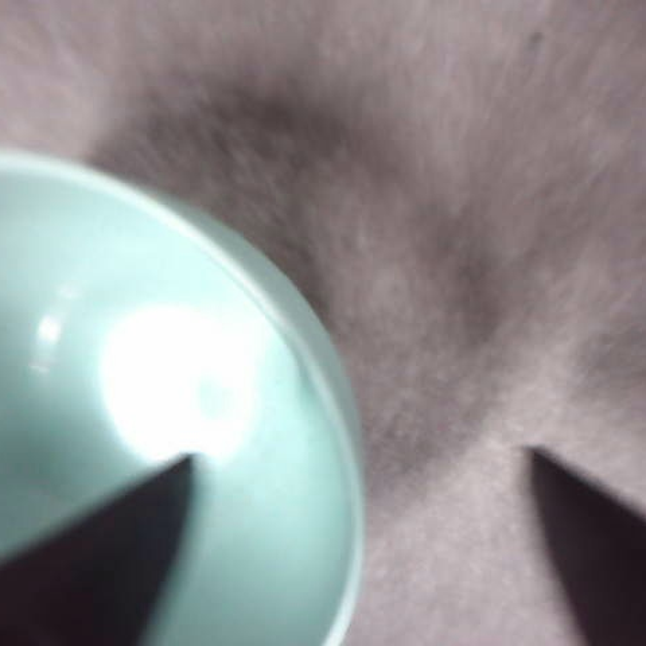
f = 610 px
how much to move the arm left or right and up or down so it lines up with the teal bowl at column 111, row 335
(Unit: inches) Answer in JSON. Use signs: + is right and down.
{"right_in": -2.6, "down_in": -0.5}
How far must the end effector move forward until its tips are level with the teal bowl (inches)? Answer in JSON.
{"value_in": 1.6}
